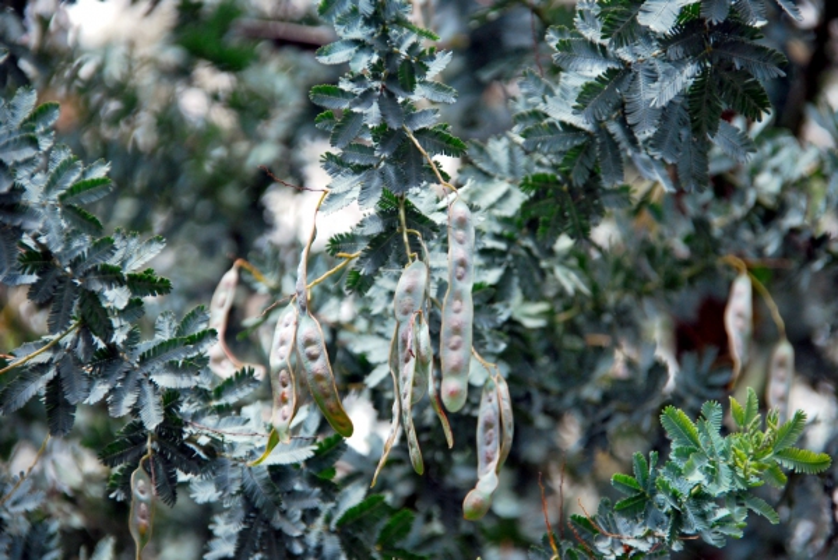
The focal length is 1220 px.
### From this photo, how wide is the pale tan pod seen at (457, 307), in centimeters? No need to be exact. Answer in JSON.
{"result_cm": 1}

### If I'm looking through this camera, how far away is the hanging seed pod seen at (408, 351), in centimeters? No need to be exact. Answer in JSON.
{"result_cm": 40}

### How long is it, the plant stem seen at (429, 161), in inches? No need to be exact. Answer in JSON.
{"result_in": 1}

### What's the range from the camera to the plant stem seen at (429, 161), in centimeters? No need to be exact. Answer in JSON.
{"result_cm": 42}

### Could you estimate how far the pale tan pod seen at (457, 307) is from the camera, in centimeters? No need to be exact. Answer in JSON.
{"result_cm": 41}

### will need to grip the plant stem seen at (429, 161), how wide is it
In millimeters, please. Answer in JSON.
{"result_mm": 2}

